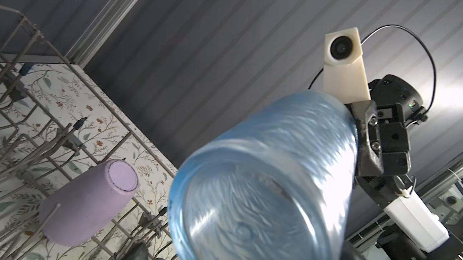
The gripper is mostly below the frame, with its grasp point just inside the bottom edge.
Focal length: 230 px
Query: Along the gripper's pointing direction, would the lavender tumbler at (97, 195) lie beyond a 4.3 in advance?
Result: Yes
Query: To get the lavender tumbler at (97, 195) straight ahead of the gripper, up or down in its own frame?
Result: Down
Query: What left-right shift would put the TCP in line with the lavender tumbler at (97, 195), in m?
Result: 0.177 m left
